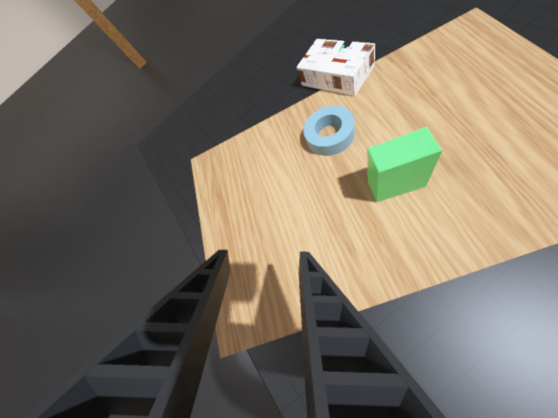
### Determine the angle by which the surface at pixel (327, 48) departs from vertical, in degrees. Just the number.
90

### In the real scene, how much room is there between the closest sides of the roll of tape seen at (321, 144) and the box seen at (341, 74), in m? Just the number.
0.035

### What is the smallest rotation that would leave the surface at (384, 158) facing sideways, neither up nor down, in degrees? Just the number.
90

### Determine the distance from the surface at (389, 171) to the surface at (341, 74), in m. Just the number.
0.163

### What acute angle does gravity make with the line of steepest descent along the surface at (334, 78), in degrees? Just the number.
0

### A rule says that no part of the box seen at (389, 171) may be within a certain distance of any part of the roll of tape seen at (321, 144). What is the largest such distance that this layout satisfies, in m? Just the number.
0.051

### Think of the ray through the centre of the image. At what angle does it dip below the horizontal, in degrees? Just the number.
60

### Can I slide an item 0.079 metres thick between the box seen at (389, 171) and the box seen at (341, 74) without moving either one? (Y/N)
Y.

